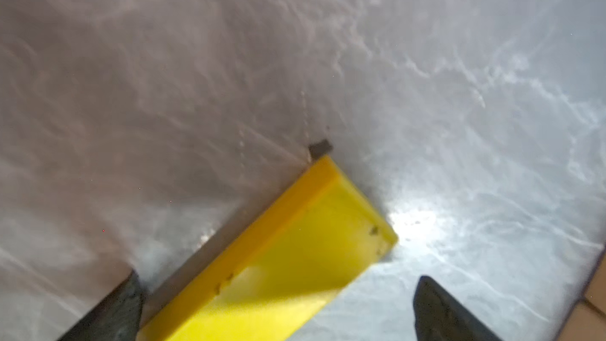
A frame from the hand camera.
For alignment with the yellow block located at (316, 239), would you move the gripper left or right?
Right

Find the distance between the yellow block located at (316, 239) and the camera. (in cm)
8.1 cm

